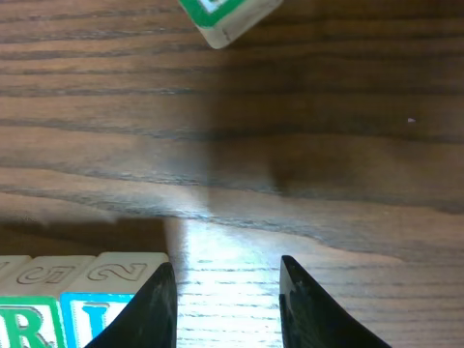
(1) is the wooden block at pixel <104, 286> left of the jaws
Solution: Yep.
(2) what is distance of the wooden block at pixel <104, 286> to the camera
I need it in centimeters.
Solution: 10.8
